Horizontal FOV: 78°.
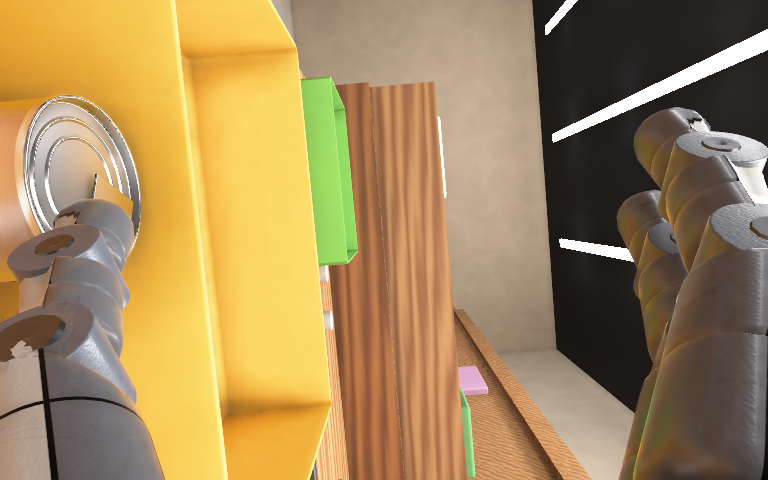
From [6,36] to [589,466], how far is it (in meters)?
4.237

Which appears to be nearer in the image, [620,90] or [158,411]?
[158,411]

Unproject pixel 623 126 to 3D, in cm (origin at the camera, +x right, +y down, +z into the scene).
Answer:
(210.1, -99.5, 414.9)

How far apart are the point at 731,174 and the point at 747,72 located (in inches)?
135.25

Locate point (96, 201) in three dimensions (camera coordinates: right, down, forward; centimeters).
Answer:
(-7.5, -1.0, 12.3)

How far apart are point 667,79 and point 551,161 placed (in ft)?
8.641

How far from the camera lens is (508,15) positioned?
20.485ft

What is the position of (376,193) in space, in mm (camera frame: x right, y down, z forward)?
(-22, -139, 1411)

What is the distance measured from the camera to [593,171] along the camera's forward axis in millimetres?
4832

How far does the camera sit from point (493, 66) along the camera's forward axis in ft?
20.618

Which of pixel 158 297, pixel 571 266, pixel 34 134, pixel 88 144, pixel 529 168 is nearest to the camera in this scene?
pixel 34 134

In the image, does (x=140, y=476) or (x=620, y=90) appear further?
(x=620, y=90)

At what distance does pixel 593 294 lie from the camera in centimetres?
510.1

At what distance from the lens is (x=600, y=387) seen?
507.1cm

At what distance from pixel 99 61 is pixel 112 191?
6.0 cm

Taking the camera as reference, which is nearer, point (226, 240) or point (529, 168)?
point (226, 240)

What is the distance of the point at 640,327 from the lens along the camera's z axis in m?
4.162

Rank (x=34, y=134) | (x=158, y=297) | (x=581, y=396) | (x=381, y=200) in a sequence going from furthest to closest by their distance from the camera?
(x=581, y=396)
(x=381, y=200)
(x=158, y=297)
(x=34, y=134)

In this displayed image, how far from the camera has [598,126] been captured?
463.1 centimetres

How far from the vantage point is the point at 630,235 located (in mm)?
123

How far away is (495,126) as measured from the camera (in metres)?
6.329

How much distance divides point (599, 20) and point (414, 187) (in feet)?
13.100

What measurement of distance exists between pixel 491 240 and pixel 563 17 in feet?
9.149
